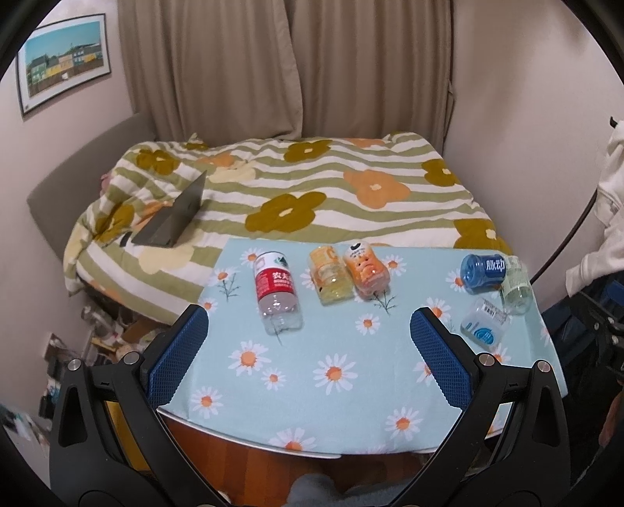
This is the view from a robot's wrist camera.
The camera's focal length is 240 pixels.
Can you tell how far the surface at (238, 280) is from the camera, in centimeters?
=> 44.9 centimeters.
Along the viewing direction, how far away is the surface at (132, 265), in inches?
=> 29.2 inches.
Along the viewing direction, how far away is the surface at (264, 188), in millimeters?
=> 1043 millimeters.
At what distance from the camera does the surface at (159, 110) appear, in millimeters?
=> 1300 millimeters.
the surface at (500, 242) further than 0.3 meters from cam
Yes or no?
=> Yes.
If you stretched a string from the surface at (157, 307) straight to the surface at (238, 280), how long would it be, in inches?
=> 21.2 inches.
